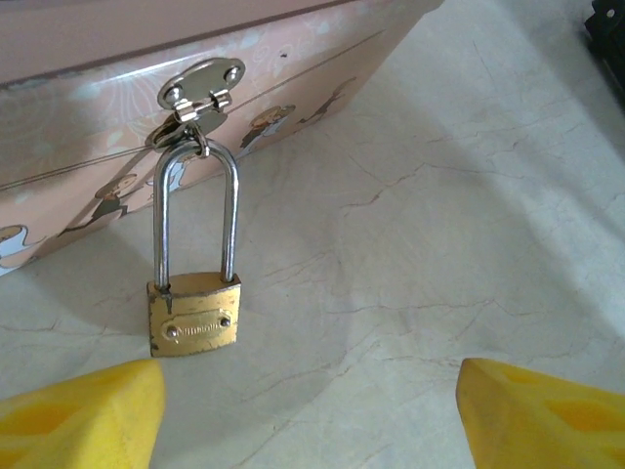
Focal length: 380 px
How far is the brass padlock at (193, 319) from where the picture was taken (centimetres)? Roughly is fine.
12 centimetres
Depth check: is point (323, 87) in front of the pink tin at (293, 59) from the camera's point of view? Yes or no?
no
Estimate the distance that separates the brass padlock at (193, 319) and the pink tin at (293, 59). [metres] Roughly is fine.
0.09 metres
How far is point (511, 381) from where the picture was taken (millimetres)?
76 millimetres
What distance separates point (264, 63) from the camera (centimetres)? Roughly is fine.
10 centimetres
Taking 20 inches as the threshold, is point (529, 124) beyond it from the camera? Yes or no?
no
